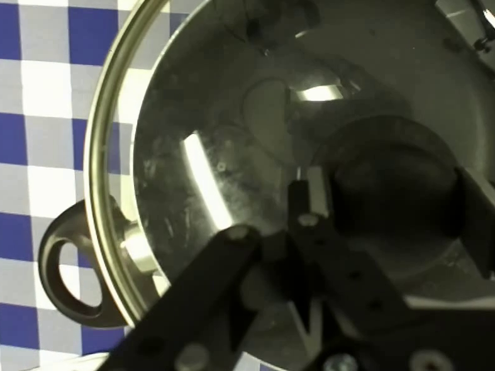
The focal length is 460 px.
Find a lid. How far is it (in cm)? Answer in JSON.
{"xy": [387, 54], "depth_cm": 19.7}
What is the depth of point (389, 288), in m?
0.093
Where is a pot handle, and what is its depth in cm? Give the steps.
Pixel: (68, 230)
Opposite edges: (54, 218), (91, 326)
Span in the image = √((91 - 54)² + (326 - 218)²) = 114 px
Actual span ≈ 6.8 cm
Distance from the camera = focal length · actual span / span in the image = 460 · 6.8 / 114 = 27.4 cm
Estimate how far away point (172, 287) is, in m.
0.100
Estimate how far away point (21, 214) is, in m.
0.397
